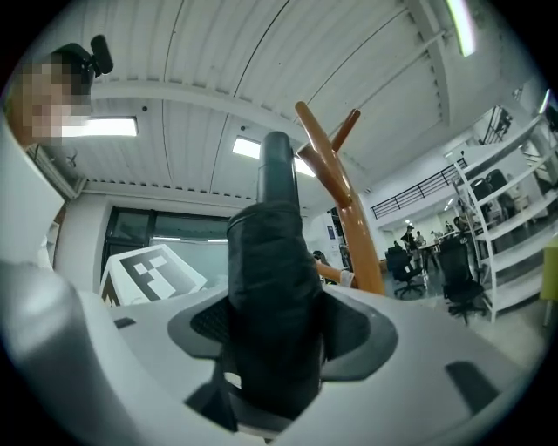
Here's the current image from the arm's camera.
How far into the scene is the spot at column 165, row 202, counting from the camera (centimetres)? 206.9 centimetres.
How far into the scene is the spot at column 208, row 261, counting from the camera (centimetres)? 230.7 centimetres.
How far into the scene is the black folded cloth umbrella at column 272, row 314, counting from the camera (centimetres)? 7.5 centimetres.
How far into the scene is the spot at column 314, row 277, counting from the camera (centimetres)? 9.1 centimetres.
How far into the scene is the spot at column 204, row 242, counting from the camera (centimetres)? 242.2 centimetres.
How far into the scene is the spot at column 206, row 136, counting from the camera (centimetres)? 128.8 centimetres.
